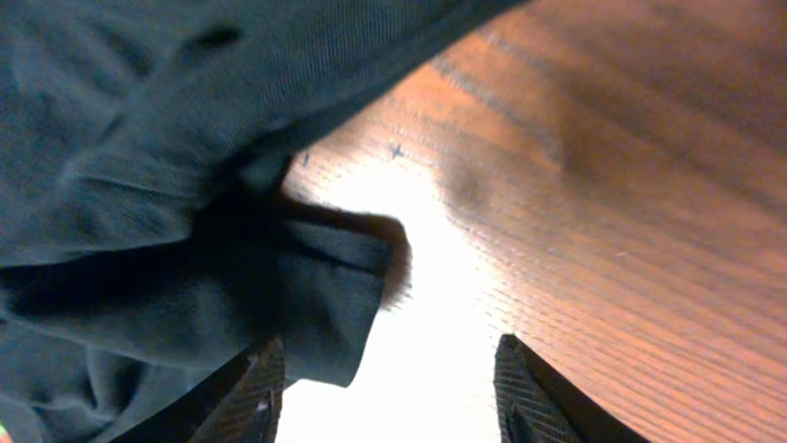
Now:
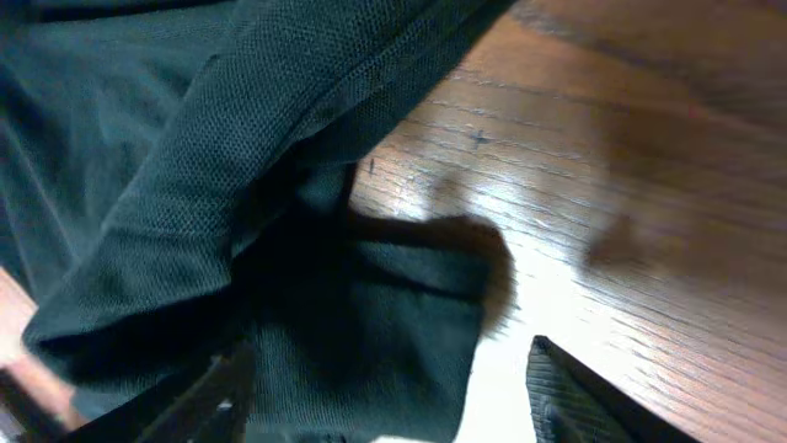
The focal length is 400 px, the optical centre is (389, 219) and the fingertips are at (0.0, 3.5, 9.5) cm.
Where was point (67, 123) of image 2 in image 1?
out of view
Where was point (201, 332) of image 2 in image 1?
[147, 281]
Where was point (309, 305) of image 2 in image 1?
[240, 268]
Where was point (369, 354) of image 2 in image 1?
[289, 311]
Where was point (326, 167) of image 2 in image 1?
[270, 155]
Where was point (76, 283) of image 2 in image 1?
[43, 220]
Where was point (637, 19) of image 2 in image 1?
[513, 90]
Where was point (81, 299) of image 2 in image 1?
[49, 235]
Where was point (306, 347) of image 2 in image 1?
[237, 300]
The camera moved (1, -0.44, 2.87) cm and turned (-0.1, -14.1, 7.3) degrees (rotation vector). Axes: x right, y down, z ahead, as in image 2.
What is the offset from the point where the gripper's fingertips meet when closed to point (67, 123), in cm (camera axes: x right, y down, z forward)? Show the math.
Same point in image 1: out of view, so can't triangulate
Estimated depth ≈ 20.9 cm
Right of the camera ≈ -17.1 cm
Down from the camera ≈ -5.1 cm
From the fingertips = (right, down, depth) - fingertips = (-17.1, -5.1, 20.9) - (0.0, 3.5, 9.5) = (-17.1, -8.6, 11.4) cm
Between the fingers? no
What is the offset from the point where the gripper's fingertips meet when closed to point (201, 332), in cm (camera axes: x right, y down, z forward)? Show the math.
Same point in image 1: (147, 281)
Lens distortion: small
Without the rotation = (147, 281) rotated by (0.1, 14.1, -7.3) degrees = (274, 295)
Parallax in x = 274 - 201 = 73 px
Pixels from centre = 274 - 389 = -115 px
Depth = (focal length * move right - pixels from centre * move ahead) / parallax = (400 * 1 - (-115) * 2.87) / 73 = (400 - (-330.05)) / 73 = 730.05 / 73 = 10.0 cm
Right of the camera = (x - centre x) * depth / focal length = (201 - 389) * 10.0 / 400 = -4.7 cm
Down from the camera = (y - centre y) * depth / focal length = (332 - 219) * 10.0 / 400 = 2.8 cm
From the fingertips = (right, down, depth) - fingertips = (-4.7, 2.8, 10.0) - (0.0, 3.5, 9.5) = (-4.7, -0.7, 0.5) cm
Between the fingers? maybe
